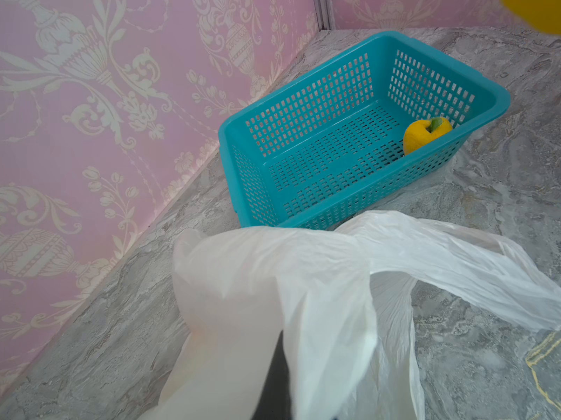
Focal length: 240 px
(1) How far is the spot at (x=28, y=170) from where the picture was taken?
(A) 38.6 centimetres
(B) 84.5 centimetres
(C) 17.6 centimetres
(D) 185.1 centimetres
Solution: A
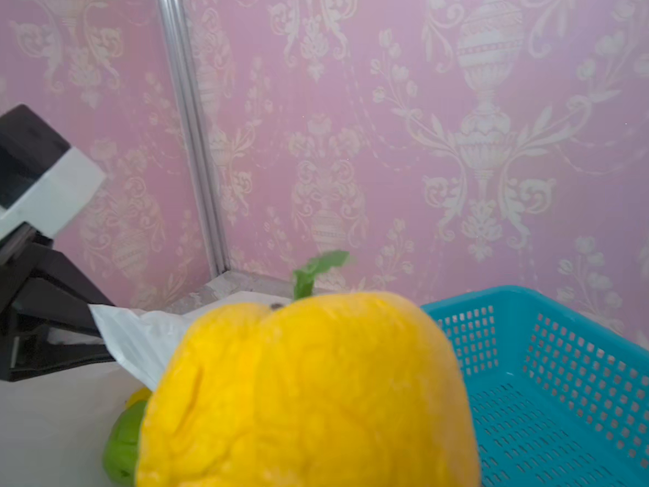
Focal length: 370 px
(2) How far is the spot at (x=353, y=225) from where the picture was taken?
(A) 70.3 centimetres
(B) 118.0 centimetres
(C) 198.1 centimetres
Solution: A
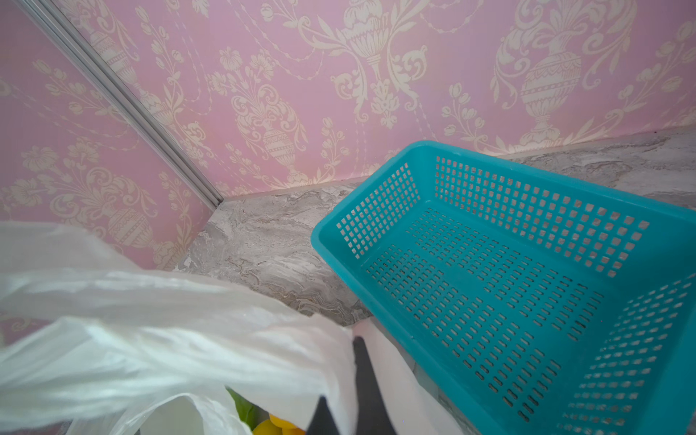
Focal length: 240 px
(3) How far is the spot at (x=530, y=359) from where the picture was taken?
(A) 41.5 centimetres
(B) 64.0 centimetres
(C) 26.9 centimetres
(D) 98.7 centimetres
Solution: C
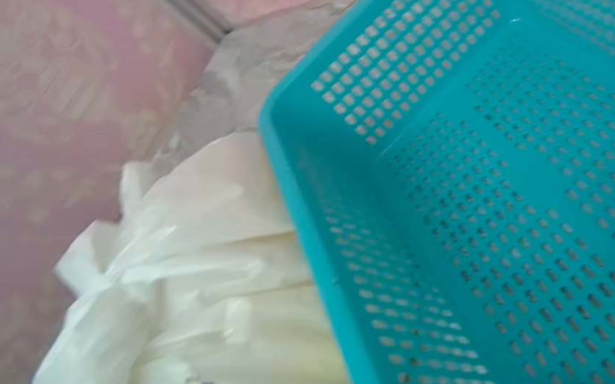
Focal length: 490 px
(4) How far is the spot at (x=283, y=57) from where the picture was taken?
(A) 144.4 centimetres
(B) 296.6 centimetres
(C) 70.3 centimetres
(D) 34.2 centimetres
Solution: C
